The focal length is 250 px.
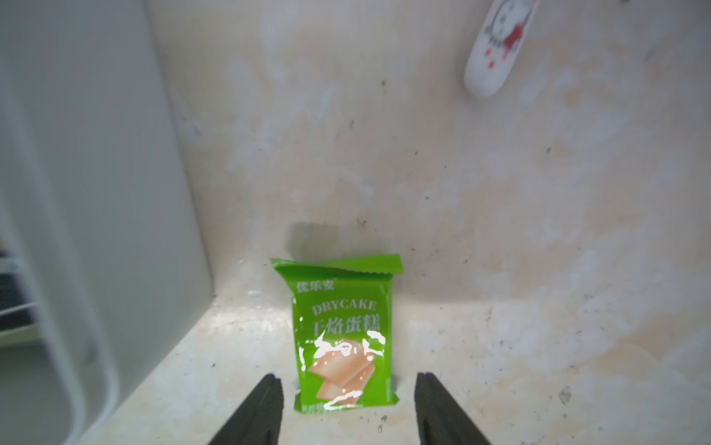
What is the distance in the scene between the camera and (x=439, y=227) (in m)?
0.111

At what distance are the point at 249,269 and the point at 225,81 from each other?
0.071 metres

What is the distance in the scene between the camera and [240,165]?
0.331 ft

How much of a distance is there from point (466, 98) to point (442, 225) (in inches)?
1.91

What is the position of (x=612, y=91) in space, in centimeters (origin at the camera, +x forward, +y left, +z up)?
(10.0, -10.6, 5.3)

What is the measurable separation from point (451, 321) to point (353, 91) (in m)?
0.107

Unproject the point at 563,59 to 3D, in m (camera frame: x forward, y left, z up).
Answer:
(0.097, -0.083, 0.062)

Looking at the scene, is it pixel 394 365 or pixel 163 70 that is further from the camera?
pixel 394 365

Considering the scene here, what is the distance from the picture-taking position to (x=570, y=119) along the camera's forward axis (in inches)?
4.04

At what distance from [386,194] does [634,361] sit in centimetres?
16.2

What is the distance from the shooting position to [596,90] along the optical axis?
3.95 inches

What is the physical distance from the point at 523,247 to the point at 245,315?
133 millimetres

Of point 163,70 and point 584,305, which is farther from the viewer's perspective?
point 584,305

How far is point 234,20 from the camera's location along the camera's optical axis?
0.290 ft

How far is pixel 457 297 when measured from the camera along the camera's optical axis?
0.120 metres

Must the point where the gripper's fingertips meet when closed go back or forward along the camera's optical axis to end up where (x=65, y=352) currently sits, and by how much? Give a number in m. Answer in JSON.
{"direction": "back", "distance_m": 0.039}

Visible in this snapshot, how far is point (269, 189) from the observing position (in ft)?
0.341

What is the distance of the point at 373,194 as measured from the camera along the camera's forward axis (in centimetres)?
10.6

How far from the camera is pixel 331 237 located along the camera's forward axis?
11.0 centimetres

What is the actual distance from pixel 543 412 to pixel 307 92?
7.75 inches

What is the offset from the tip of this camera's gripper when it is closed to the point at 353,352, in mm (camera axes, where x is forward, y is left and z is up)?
(13, -1, 2)

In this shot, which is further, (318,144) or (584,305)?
(584,305)

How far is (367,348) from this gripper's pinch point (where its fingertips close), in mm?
15

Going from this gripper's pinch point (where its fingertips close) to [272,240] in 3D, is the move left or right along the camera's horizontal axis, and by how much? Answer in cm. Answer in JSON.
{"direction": "left", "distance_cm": 3.5}

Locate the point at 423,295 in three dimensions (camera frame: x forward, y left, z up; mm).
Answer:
(119, -34, -28)
